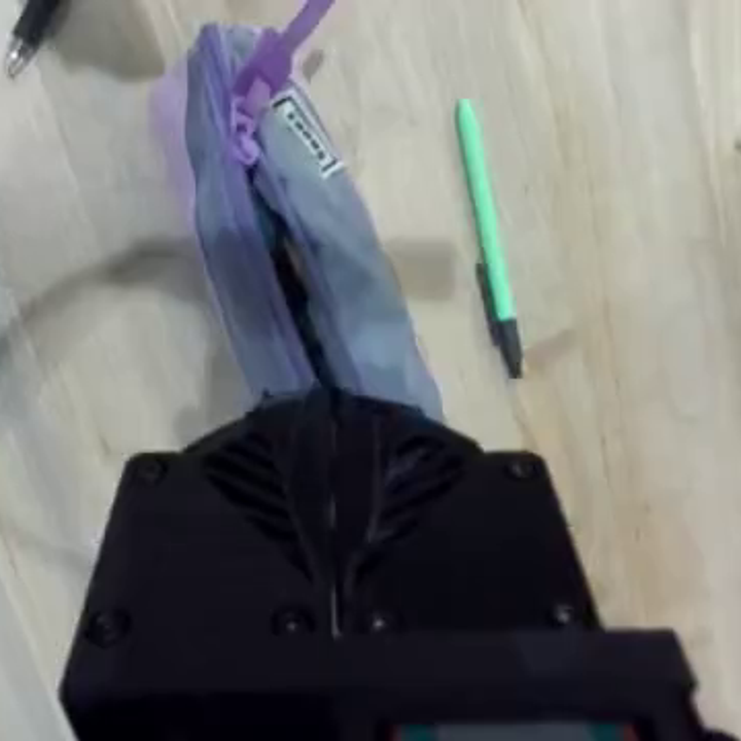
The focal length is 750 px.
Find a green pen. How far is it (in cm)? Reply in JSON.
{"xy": [495, 285], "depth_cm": 39.0}
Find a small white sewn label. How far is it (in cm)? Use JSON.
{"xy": [289, 110], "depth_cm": 30.3}
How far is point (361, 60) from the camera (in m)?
0.366
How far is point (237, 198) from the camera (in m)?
0.273
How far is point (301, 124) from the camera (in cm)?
30.6
